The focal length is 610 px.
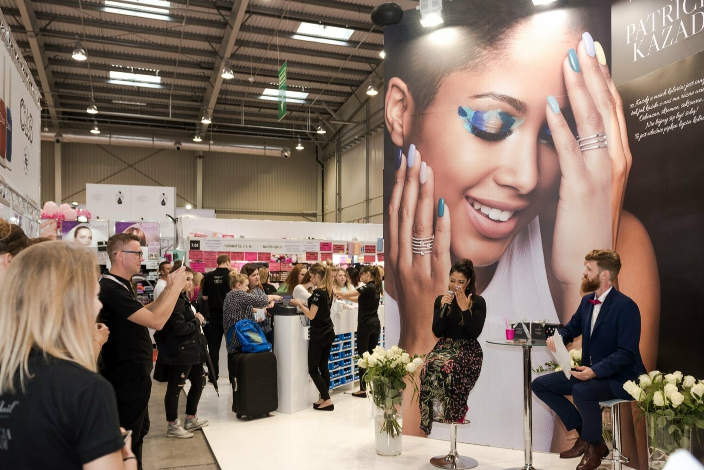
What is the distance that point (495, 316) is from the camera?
4.89 m

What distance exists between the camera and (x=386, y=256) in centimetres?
540

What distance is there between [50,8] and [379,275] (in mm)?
8994

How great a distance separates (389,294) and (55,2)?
9.55m

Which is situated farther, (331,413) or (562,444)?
(331,413)

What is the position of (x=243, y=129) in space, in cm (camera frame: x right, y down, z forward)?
(-363, -354, 2058)

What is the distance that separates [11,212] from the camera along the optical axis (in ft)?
17.3

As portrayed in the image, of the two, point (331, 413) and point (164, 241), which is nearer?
point (331, 413)

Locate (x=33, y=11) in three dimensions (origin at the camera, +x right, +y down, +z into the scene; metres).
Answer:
(-6.04, -4.25, 11.74)

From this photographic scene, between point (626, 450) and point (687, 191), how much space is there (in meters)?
1.88

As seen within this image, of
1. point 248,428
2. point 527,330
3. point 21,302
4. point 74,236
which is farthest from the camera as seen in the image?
point 74,236

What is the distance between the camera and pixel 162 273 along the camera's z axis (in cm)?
808

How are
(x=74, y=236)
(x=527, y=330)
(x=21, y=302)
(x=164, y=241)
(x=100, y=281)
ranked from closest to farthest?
(x=21, y=302)
(x=100, y=281)
(x=527, y=330)
(x=74, y=236)
(x=164, y=241)

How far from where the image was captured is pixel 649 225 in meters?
4.16

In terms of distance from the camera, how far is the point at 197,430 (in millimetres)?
5375

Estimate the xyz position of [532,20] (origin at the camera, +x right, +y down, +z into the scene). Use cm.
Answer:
(142, -169, 480)

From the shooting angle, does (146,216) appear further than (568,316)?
Yes

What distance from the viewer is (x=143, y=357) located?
3303mm

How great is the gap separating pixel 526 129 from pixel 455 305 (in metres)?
1.52

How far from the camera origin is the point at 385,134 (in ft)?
17.8

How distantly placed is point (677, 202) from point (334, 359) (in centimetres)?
416

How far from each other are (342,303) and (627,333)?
12.7ft

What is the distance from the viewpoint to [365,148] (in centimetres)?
1806
